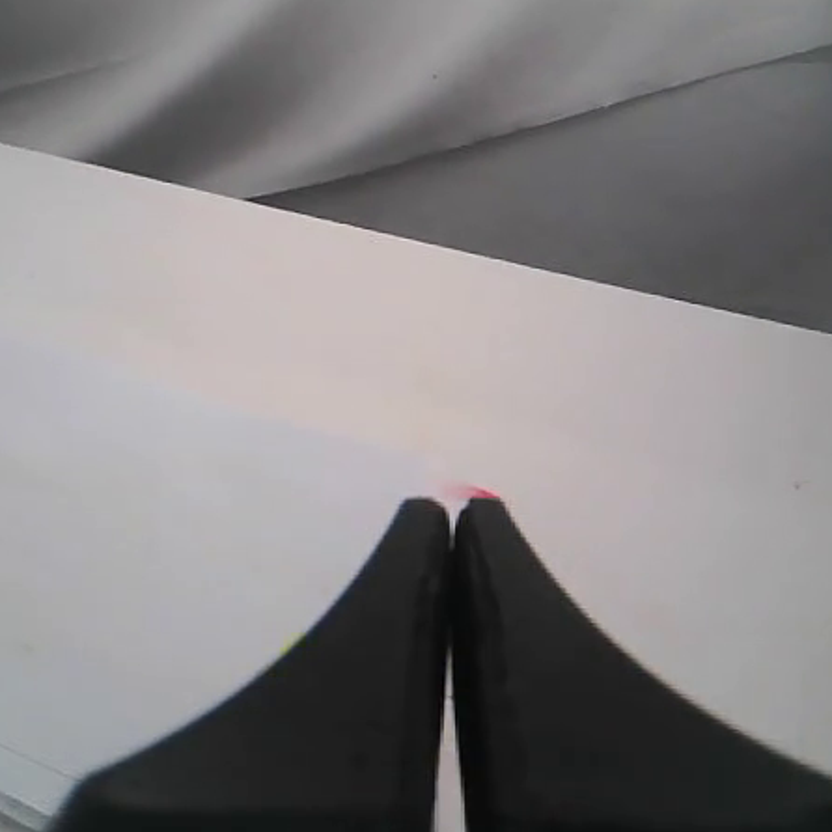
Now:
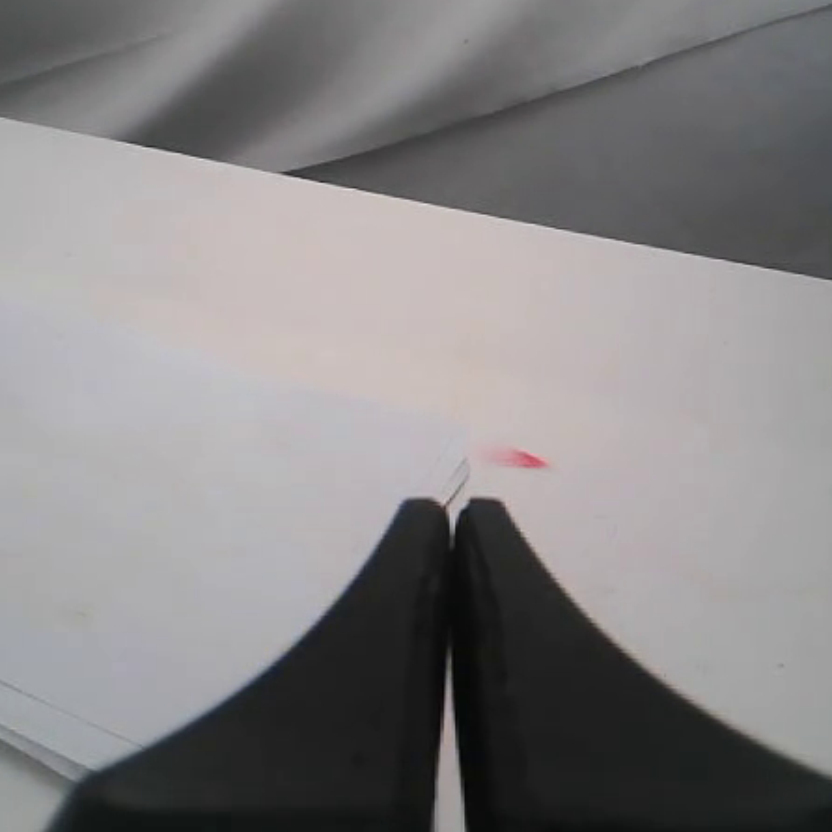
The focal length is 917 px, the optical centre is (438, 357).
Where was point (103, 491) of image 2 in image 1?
[57, 522]
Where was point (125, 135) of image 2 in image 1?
[96, 157]
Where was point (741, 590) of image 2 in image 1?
[692, 632]
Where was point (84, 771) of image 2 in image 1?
[29, 811]
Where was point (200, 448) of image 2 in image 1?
[158, 479]
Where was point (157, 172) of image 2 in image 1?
[123, 196]
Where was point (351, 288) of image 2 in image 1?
[315, 319]
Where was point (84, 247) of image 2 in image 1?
[46, 270]
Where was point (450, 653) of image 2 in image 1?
on the gripper
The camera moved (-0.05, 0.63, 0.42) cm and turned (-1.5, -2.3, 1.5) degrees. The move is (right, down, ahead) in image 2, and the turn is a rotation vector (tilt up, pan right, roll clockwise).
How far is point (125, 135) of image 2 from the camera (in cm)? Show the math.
Same point in image 1: (96, 157)
Lens distortion: small
Corrected for the turn = (96, 157) rotated by (1.5, 2.3, -1.5) degrees = (130, 143)
Shift in y = 143 - 135 = 8 px, too small to triangulate
Estimated depth: about 116.2 cm
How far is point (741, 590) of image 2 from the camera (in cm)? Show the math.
Same point in image 1: (692, 632)
Lens distortion: small
Corrected for the turn = (692, 632) rotated by (1.5, 2.3, -1.5) degrees = (737, 602)
Shift in y = 602 - 590 = 12 px
Pixels from centre = 602 - 357 = 245 px
Depth = (focal length * move down - pixels from centre * move ahead) / shift = (917 * 0.63 - 245 * 0.42) / 12 = (577.71 - 102.9) / 12 = 474.81 / 12 = 39.6 cm
